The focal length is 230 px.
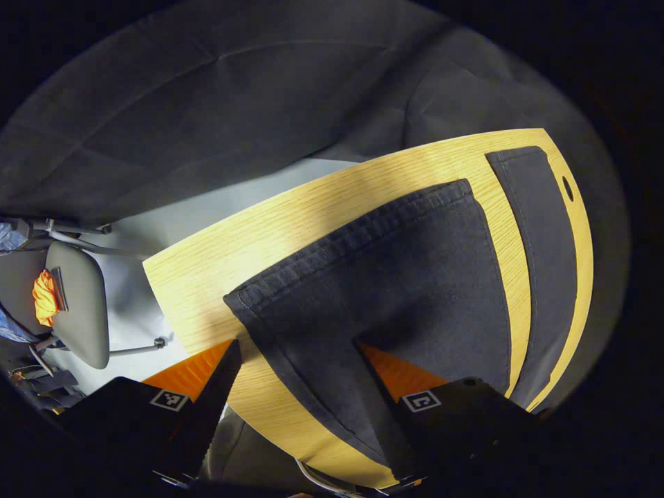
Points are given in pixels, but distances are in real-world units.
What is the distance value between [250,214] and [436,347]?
182 mm

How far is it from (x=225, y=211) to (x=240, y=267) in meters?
0.890

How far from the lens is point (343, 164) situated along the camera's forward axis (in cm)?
93.8

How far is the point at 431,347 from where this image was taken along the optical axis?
0.480ft

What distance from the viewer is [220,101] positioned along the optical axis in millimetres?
344

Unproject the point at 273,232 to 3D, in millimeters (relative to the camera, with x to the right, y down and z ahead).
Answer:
(-39, -12, 142)

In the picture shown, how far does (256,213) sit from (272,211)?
1.2 centimetres

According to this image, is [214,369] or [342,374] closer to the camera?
[214,369]

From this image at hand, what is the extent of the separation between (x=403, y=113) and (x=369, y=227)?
28.88 inches

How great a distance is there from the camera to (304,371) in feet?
0.439

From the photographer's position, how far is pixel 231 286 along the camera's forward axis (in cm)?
13.7

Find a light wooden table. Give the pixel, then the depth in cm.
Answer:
[240, 242], 14.0 cm

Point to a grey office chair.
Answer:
(60, 297)

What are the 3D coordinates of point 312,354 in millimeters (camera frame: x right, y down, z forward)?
(-11, 82, 136)

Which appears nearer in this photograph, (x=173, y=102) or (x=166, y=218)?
(x=173, y=102)

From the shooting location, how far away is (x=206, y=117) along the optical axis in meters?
0.381

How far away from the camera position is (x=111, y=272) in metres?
0.765

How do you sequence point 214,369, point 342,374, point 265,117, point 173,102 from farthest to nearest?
point 265,117 → point 173,102 → point 342,374 → point 214,369

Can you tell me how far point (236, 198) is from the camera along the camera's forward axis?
35.36 inches
